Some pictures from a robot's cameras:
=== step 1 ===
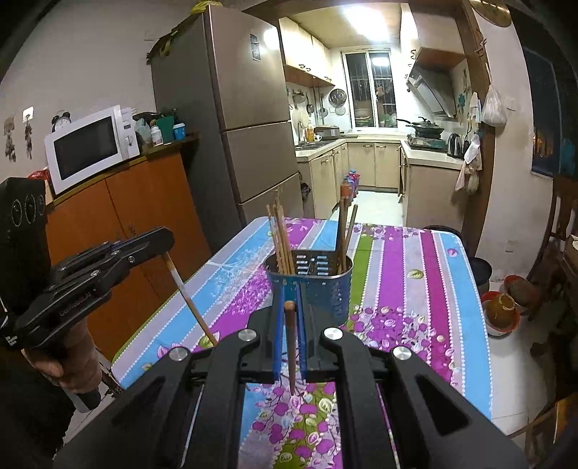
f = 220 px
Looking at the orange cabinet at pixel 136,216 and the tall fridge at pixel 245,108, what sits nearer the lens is the orange cabinet.
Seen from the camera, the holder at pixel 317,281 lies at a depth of 34.4 cm.
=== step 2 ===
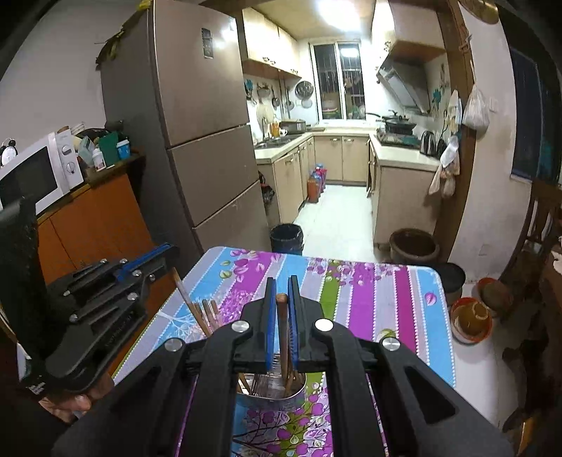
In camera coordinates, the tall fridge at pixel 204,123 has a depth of 79.9 cm.
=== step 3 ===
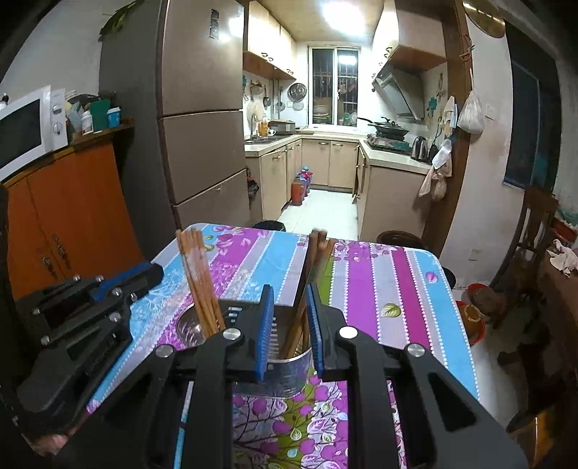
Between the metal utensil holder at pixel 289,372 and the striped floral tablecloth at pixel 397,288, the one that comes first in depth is the metal utensil holder.
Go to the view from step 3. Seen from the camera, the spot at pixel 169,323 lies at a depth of 36.6 cm.
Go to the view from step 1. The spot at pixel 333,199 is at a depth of 251.9 cm.
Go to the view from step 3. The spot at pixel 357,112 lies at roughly 292.3 cm from the camera.
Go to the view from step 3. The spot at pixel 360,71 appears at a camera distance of 249.5 cm.
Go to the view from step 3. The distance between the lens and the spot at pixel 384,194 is 148.2 cm.
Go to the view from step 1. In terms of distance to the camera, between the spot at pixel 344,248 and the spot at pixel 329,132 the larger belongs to the spot at pixel 329,132.
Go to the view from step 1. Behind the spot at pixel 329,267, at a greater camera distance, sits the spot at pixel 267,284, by 14.1 cm.
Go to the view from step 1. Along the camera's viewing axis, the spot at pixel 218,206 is 111.4 cm out.
